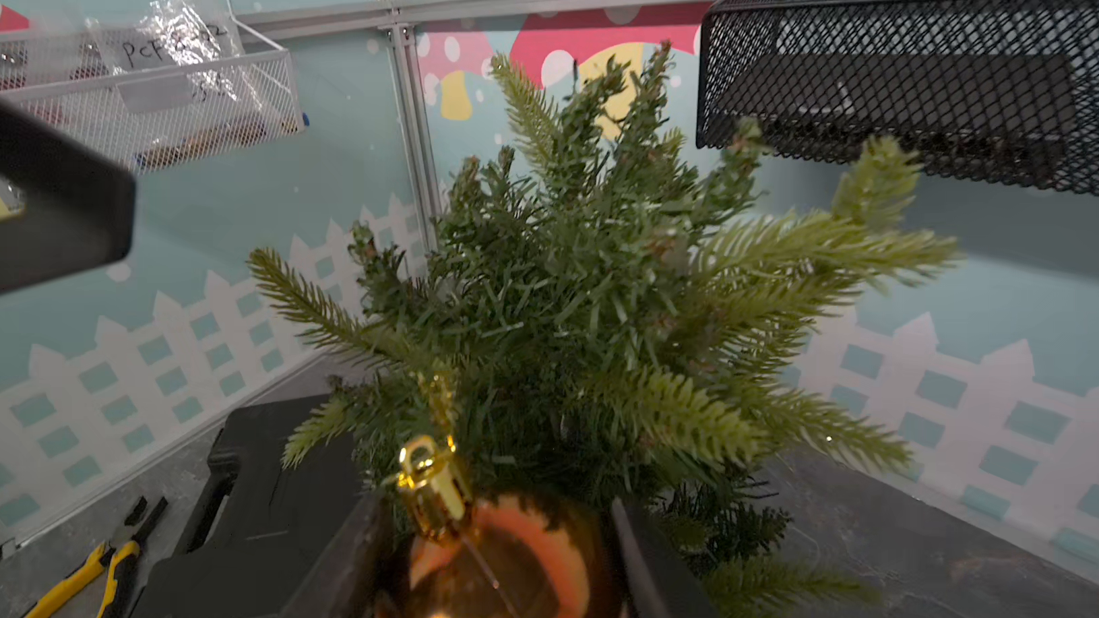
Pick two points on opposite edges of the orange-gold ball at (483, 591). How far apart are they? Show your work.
True size ≈ 3.7 cm
Edges: (387, 591), (624, 591)
Size in pixels = 624 - 387 = 237 px
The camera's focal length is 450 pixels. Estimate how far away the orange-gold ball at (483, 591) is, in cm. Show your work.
Depth = focal length · true size / size in pixels = 450 · 3.7 / 237 = 7.0 cm
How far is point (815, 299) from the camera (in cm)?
13.9
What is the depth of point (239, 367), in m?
0.678
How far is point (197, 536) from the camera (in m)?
0.425
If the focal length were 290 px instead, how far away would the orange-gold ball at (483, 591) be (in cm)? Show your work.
Depth = focal length · true size / size in pixels = 290 · 3.7 / 237 = 4.5 cm
